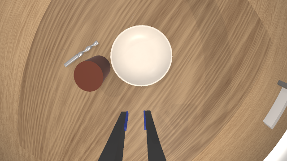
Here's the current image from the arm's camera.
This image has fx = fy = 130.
Using the camera on the wrist, should the hand be nudged up or down to point right at the cylinder at (x=92, y=73)?
Answer: Up
How much approach distance remains between the fingertips and the cylinder at (x=92, y=73)?
Answer: 8 cm
How far must the arm move sideways so the gripper is aligned with the cylinder at (x=92, y=73)?
Answer: 8 cm to the left
